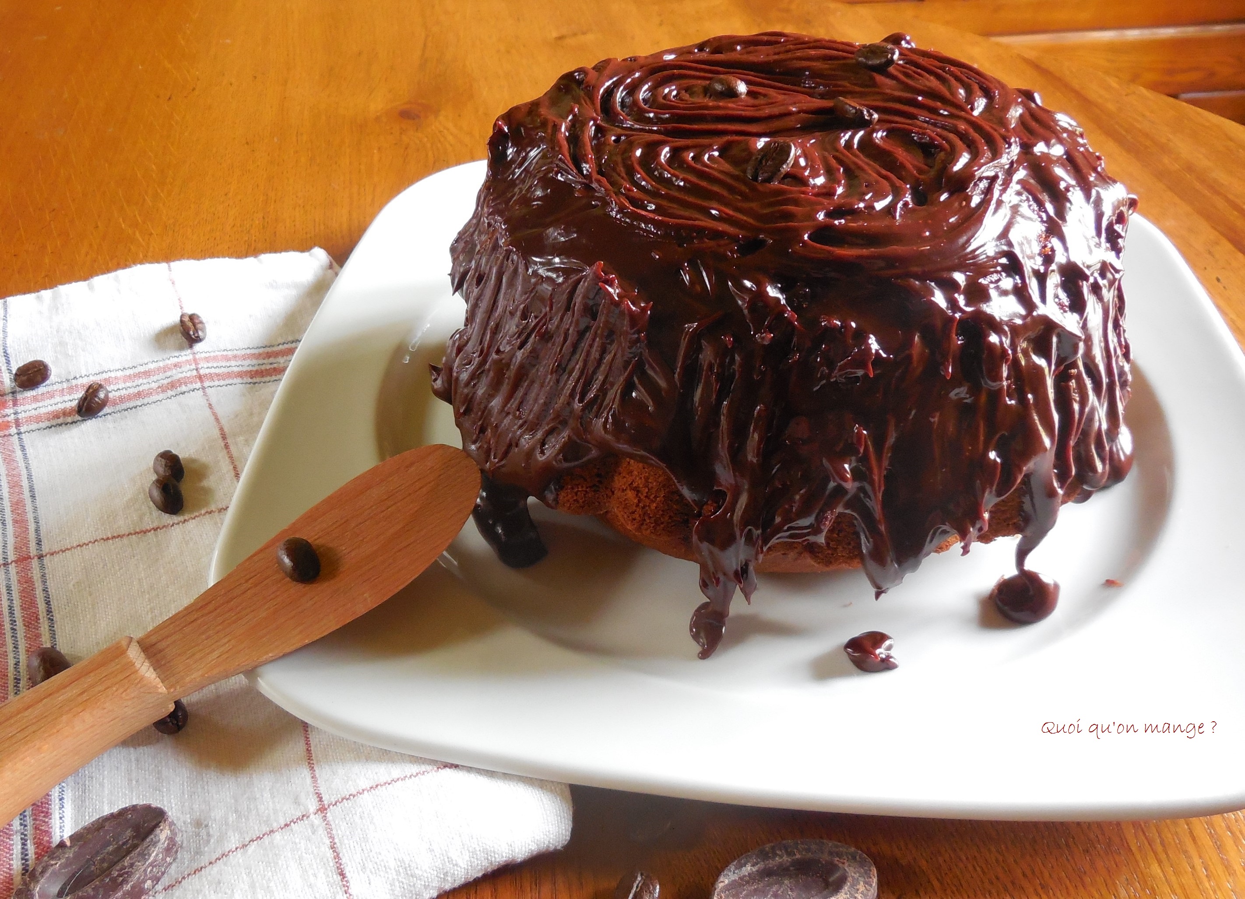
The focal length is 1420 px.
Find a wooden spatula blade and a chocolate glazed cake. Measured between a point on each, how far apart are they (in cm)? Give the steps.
Wooden spatula blade: at (347, 579), depth ≈ 36.5 cm
Chocolate glazed cake: at (792, 311), depth ≈ 33.0 cm
Offset across the image ≈ 12.8 cm
Depth offset = 36.5 - 33.0 = 3.5 cm
Distance = √(offset across the image² + depth offset²) = √(12.8² + 3.5²) = 13.3 cm
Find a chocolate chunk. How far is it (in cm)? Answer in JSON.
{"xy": [107, 858], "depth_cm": 33.0}
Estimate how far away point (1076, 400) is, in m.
0.36
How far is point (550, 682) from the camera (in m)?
0.36
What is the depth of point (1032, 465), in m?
0.35
